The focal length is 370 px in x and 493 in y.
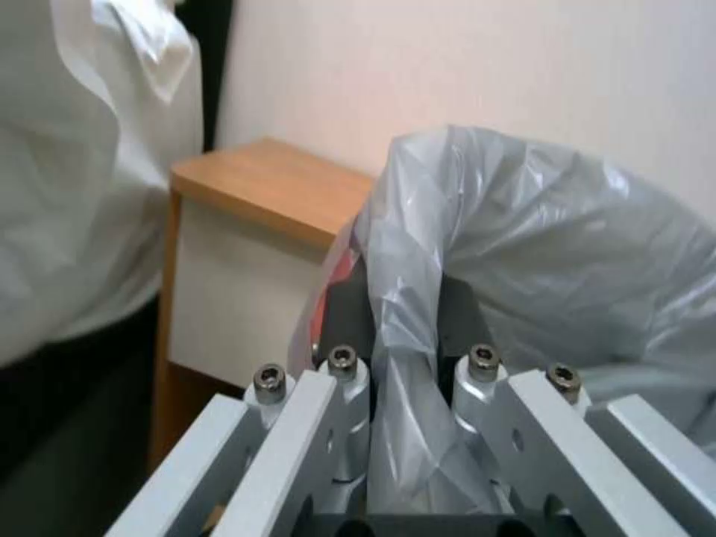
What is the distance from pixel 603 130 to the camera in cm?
61.5

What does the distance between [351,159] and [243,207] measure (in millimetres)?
351

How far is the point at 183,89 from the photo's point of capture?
0.468m

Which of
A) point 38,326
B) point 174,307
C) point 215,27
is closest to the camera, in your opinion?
point 38,326

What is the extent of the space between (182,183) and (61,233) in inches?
4.75

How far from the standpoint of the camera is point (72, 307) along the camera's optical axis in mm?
335

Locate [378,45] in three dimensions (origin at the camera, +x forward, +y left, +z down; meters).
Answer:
(0.606, -0.034, -0.277)

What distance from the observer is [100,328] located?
1.230ft

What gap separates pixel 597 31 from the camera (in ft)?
1.907

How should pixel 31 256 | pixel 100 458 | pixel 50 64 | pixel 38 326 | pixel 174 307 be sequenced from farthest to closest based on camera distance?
pixel 100 458, pixel 174 307, pixel 38 326, pixel 31 256, pixel 50 64

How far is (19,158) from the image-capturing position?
19.4cm

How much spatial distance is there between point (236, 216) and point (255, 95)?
0.350m

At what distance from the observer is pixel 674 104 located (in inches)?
23.58

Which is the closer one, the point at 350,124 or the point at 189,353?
the point at 189,353

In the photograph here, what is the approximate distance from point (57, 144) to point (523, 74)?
2.061 feet

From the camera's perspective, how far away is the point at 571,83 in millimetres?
602

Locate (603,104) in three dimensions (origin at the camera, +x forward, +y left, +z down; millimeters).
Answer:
(606, -411, -206)

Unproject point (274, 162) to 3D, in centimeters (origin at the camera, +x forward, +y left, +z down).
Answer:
(50.0, 11.6, -10.9)

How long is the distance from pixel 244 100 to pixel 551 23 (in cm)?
52.0

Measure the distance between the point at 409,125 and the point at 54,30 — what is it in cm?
54.2

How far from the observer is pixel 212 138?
647 millimetres

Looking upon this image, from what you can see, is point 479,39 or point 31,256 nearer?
point 31,256

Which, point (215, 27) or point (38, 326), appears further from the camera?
point (215, 27)
